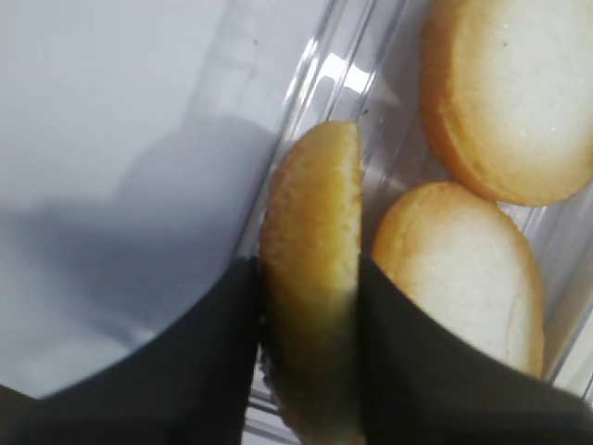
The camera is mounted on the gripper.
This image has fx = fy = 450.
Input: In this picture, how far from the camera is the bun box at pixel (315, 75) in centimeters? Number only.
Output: 18.6
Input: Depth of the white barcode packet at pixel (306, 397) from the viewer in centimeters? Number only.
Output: not visible
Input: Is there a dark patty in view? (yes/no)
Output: no
